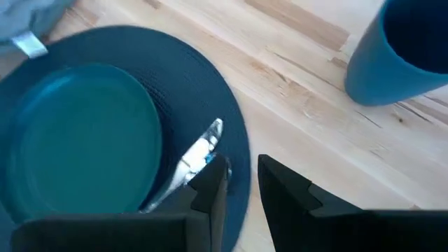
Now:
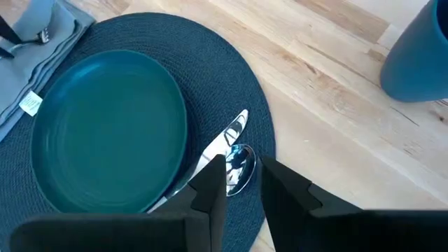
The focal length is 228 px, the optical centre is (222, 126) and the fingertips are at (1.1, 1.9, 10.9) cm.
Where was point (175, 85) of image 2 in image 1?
[148, 98]
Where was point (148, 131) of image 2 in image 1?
[122, 143]
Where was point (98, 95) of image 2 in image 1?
[69, 110]
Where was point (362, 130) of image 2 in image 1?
[332, 134]
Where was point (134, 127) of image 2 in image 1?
[107, 140]
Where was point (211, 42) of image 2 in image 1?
[185, 55]
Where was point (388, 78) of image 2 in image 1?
[351, 84]
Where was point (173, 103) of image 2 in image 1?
[147, 115]
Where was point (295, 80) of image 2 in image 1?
[266, 89]
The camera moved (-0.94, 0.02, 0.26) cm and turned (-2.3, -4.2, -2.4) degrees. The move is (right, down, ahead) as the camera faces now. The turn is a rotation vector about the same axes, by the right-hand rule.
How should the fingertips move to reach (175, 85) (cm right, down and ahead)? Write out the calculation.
Match in image 1: (148, 98)
Lens distortion: small
Corrected for the turn = (148, 98) rotated by (2.3, 4.2, 2.4) degrees = (167, 87)
Shift in x = 167 - 175 = -8 px, too small to triangulate
Estimated depth ≈ 25.5 cm
Right of the camera = (x - centre x) * depth / focal length = (175 - 222) * 25.5 / 228 = -5.3 cm
Down from the camera = (y - centre y) * depth / focal length = (85 - 126) * 25.5 / 228 = -4.6 cm
From the fingertips = (right, down, depth) - fingertips = (-5.3, -4.6, 25.5) - (1.1, 1.9, 10.9) = (-6.4, -6.5, 14.6) cm
Would closing now pinch that exact spot? no
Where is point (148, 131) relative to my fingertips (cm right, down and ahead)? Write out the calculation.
Match in image 1: (122, 143)
Lens distortion: small
Corrected for the turn = (122, 143) rotated by (2.3, 4.2, 2.4) degrees = (141, 130)
Shift in x = 141 - 148 = -7 px, too small to triangulate
Estimated depth ≈ 27.6 cm
Right of the camera = (x - centre x) * depth / focal length = (148 - 222) * 27.6 / 228 = -9.0 cm
Down from the camera = (y - centre y) * depth / focal length = (131 - 126) * 27.6 / 228 = 0.6 cm
From the fingertips = (right, down, depth) - fingertips = (-9.0, 0.6, 27.6) - (1.1, 1.9, 10.9) = (-10.1, -1.3, 16.7) cm
Would closing now pinch that exact spot? no
